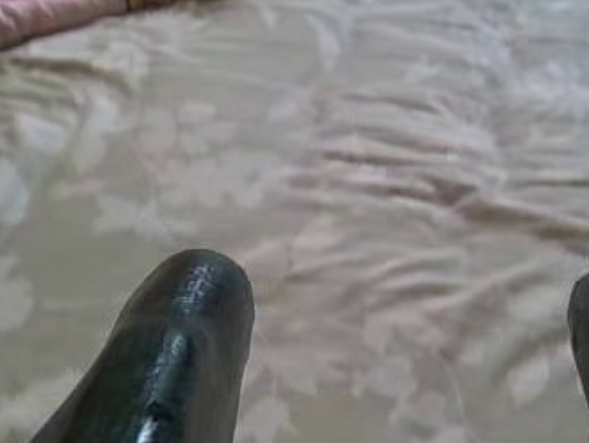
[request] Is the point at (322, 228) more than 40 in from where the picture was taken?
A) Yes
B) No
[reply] B)
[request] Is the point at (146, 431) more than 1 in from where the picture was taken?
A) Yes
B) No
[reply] A)
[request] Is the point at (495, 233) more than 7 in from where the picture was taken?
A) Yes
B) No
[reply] A)
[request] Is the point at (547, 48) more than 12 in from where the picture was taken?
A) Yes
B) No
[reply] A)
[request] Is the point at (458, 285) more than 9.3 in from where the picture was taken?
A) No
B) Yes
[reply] B)
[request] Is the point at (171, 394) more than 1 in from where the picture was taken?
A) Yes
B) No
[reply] A)
